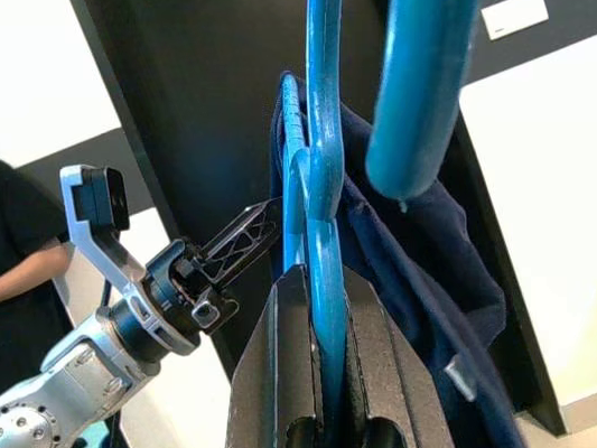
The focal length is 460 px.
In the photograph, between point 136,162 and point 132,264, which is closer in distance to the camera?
point 132,264

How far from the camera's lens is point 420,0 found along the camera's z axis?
5.9cm

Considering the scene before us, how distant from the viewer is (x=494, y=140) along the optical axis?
119.6cm

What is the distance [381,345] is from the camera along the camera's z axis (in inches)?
2.93

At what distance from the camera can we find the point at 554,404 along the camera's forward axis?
1232 millimetres

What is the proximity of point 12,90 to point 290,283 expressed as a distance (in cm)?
123.7

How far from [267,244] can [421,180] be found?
0.22 meters

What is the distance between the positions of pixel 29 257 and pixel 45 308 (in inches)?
5.63

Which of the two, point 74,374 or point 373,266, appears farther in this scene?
point 74,374

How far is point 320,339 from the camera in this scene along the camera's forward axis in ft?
0.25

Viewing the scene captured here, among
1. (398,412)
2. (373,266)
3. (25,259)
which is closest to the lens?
(398,412)

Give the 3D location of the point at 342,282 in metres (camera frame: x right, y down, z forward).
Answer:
(0.008, 0.010, 0.081)

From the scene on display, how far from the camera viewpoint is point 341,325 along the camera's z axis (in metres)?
0.08

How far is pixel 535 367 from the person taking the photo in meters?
1.23

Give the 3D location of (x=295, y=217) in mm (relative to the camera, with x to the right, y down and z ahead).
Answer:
(-1, -2, 111)

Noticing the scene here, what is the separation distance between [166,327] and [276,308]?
21.2 centimetres

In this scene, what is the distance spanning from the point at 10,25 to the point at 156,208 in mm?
559

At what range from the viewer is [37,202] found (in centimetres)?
102.8

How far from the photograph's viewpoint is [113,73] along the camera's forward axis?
107.7cm

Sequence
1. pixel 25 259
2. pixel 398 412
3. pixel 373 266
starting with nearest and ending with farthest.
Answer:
pixel 398 412 < pixel 373 266 < pixel 25 259

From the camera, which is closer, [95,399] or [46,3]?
[95,399]

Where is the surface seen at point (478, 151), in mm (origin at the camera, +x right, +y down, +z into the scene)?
(477, -194, 1201)

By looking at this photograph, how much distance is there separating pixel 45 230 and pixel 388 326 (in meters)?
1.11
